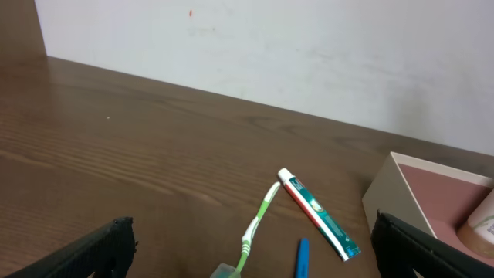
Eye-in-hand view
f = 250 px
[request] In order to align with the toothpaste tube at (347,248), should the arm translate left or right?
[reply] Right, I think.
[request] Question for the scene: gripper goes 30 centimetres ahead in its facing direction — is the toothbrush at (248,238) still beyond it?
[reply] no
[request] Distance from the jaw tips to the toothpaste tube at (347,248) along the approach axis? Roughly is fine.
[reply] I'd say 13 centimetres.
